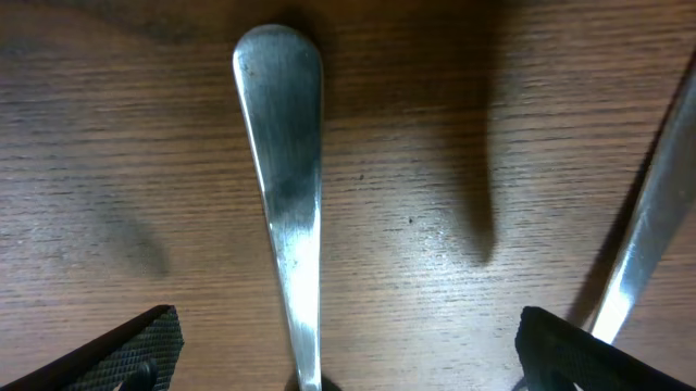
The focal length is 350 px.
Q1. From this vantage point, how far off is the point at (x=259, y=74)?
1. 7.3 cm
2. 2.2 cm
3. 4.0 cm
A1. 1

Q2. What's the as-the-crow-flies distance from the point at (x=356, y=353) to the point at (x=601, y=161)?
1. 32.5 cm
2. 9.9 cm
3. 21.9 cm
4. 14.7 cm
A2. 2

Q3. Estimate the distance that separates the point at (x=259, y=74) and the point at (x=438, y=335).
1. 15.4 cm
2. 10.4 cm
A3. 2

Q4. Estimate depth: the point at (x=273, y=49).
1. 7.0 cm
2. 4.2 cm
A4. 1

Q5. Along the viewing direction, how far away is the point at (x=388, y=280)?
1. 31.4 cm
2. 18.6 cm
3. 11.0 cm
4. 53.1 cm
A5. 3

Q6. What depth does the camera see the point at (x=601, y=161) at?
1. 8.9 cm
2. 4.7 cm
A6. 1

